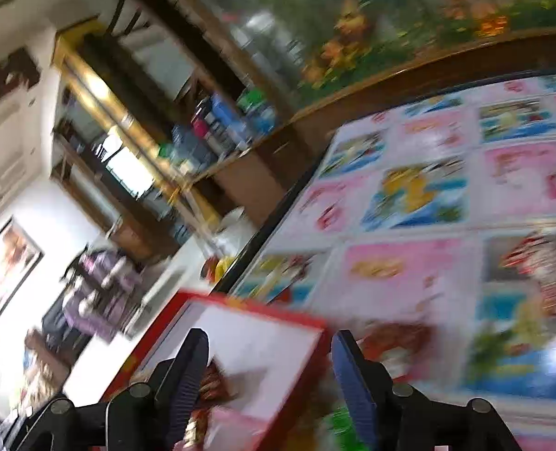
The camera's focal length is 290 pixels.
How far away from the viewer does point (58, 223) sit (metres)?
The camera is 3.785 metres from point (58, 223).
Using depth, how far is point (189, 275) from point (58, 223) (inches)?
About 119.7 inches apart.
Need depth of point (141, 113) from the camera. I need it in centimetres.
Somewhere near 189.9 centimetres.
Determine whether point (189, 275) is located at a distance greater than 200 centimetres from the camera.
Yes
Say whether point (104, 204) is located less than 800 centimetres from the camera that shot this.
Yes
